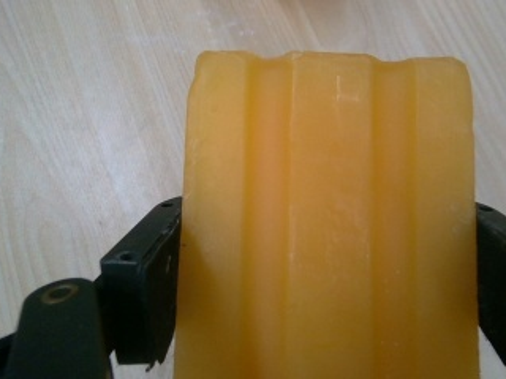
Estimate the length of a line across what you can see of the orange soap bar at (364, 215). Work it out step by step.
True span ≈ 6.8 cm
Edges: (182, 215), (475, 215)
Span in the image = 475 - 182 = 293 px
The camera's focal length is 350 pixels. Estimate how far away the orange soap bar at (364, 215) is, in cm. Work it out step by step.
Distance from the camera = focal length * true span / span in the image = 350 * 6.8 / 293 = 8.1 cm
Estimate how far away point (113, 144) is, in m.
0.168
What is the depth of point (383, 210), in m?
0.079
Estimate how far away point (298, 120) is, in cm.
7.9
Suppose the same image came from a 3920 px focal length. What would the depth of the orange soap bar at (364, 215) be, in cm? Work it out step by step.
Distance from the camera = focal length * true span / span in the image = 3920 * 6.8 / 293 = 91.0 cm
